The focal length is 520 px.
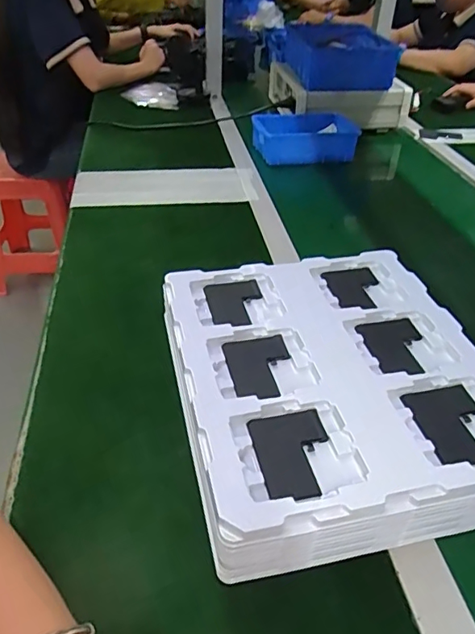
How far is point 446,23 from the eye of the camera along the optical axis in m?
1.918

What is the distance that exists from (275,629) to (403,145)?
1145 mm

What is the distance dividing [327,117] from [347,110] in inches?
1.86

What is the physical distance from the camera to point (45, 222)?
230.3 cm

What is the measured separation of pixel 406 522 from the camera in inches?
15.09

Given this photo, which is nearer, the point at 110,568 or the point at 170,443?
the point at 110,568

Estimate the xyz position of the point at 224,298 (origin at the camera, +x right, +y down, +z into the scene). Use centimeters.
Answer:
(-1.4, -2.1, 57.7)

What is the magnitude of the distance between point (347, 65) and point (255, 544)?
3.538ft

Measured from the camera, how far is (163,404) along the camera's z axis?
50.3cm

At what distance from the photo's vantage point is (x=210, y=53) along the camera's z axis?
131.7 cm

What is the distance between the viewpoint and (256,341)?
508 millimetres

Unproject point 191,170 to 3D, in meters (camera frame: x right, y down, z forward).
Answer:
(-0.089, -0.285, 1.005)

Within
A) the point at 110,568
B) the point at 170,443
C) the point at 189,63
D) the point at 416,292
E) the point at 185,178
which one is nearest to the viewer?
the point at 110,568

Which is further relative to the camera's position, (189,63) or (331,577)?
(189,63)

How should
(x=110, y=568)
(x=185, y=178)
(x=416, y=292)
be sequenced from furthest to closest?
(x=185, y=178)
(x=416, y=292)
(x=110, y=568)

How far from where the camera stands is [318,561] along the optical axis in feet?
1.274

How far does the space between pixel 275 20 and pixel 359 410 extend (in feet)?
8.185

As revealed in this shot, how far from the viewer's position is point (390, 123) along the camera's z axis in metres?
1.197

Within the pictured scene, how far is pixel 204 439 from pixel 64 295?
347mm

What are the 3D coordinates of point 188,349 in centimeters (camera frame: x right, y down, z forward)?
(-4.6, 3.0, 48.6)

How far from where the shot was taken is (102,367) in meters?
0.550

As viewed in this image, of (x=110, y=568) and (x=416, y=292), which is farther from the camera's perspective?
(x=416, y=292)

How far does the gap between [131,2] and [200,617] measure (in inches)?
89.16
